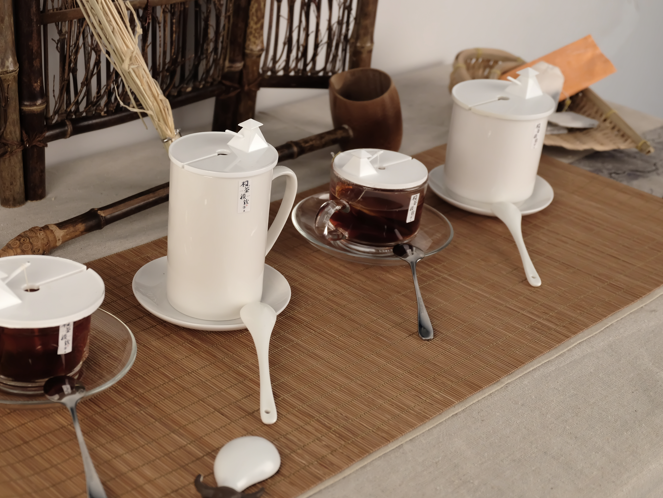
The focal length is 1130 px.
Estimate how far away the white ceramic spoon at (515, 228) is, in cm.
100.4
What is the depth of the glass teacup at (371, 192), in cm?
97.9
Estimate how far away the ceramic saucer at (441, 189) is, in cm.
110.4
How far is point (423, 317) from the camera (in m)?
0.900
